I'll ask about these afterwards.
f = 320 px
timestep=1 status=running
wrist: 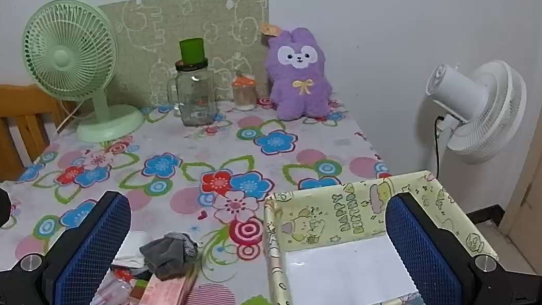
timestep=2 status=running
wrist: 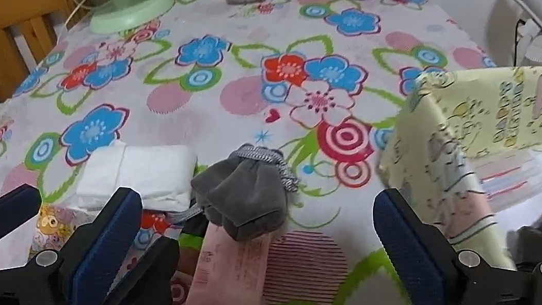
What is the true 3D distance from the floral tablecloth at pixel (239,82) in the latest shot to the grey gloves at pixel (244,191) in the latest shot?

20.3 centimeters.

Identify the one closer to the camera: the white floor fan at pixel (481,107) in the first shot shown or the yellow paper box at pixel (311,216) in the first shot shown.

The yellow paper box.

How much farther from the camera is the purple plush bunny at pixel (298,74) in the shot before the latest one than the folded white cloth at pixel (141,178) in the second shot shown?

48.1 centimeters.

